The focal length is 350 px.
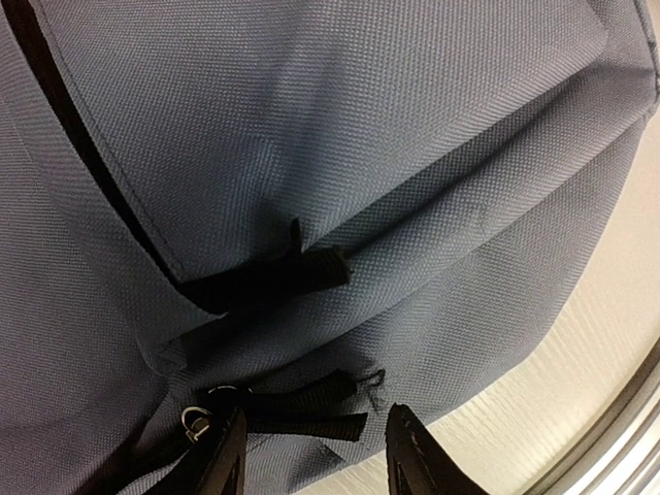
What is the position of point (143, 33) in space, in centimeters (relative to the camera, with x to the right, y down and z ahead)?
(-4.7, -5.5, 7.4)

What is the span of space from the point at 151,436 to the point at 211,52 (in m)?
0.119

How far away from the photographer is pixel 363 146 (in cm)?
7.7

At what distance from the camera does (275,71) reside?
0.257ft

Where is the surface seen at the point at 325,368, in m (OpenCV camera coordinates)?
(0.001, 0.035, 0.093)

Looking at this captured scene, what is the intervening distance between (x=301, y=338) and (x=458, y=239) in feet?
0.153

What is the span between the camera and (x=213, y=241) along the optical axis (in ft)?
0.253

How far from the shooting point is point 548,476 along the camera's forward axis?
0.120 m

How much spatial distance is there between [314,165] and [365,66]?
2.6 cm

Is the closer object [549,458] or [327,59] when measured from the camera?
[327,59]

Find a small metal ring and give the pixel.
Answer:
(196, 416)

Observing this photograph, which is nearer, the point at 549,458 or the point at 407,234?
the point at 407,234

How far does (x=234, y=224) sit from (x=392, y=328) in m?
0.050

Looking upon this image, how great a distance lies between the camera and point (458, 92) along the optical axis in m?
0.075

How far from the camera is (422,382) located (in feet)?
0.323

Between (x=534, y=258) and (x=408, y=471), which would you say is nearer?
(x=408, y=471)

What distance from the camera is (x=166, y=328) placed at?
8.0 centimetres

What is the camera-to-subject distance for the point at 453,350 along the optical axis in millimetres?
97
